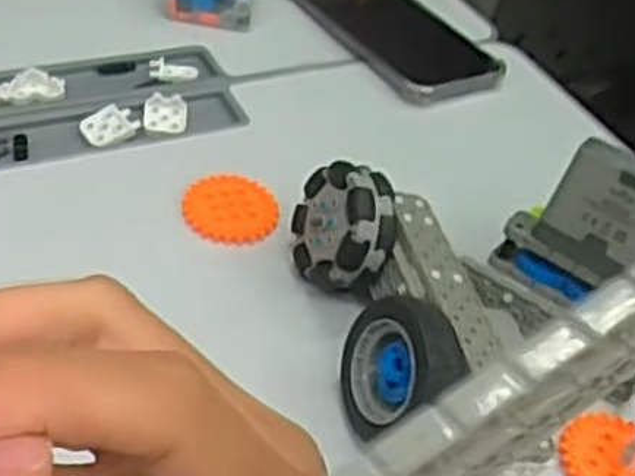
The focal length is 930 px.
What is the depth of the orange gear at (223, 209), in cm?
50.3
